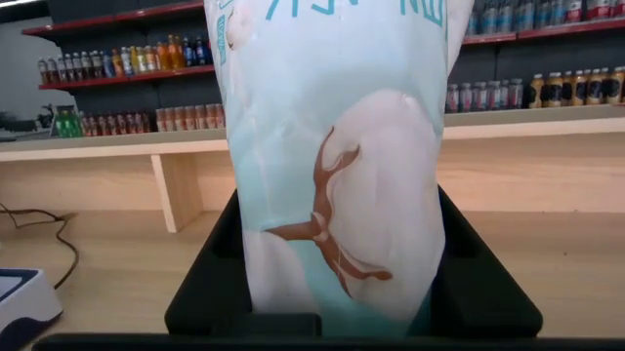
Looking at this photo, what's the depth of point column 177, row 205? 62.2 cm
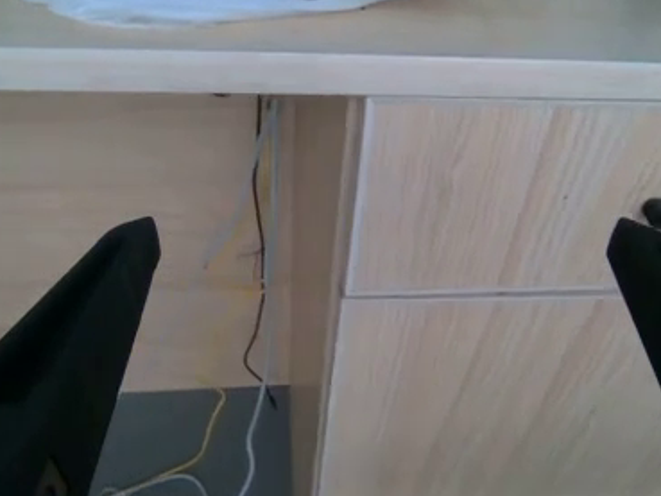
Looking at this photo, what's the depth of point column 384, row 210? 30.1 cm
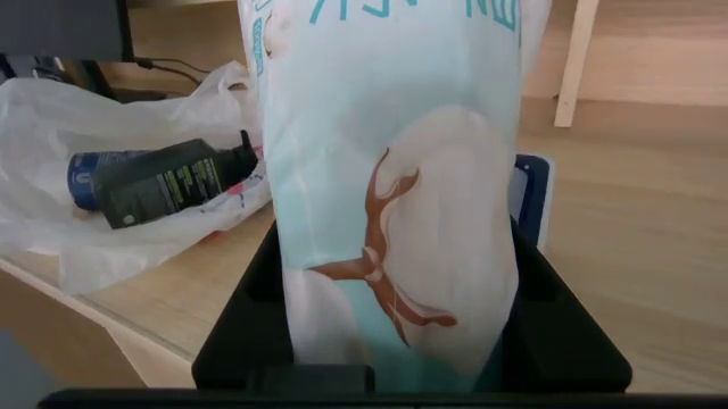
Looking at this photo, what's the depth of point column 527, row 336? 7.1 cm
